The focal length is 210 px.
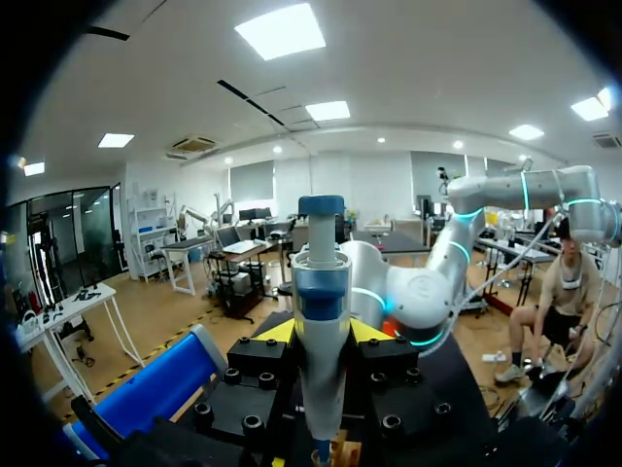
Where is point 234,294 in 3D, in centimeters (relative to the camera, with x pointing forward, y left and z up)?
(249.7, 113.2, -67.8)

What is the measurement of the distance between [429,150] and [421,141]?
840mm

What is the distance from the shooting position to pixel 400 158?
4.719 meters

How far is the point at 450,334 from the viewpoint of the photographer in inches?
21.84

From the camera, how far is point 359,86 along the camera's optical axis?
1941 millimetres

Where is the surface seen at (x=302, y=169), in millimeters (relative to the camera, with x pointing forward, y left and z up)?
(5292, 483, 1957)

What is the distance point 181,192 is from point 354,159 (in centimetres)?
452.2

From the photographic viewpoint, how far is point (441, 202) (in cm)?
470.9

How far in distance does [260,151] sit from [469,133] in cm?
455.0

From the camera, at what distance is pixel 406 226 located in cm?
479.0

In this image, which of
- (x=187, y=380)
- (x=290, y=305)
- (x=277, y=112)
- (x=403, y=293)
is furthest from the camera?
(x=277, y=112)

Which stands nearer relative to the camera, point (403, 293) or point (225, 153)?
point (403, 293)

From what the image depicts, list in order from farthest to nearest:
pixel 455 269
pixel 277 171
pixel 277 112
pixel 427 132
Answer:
pixel 277 171
pixel 427 132
pixel 277 112
pixel 455 269

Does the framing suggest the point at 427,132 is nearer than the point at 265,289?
No

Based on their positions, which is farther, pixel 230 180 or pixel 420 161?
pixel 230 180

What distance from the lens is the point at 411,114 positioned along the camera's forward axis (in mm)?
2626

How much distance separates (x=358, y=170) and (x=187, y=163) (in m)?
4.395

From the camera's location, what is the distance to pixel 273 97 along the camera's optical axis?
84.66 inches

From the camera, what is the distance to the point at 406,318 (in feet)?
0.877

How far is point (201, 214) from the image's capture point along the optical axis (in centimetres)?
246.1

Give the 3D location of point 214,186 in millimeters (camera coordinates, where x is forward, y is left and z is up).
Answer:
(5418, 3174, 1684)

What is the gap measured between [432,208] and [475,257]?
5.559 feet

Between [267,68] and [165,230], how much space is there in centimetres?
387.4
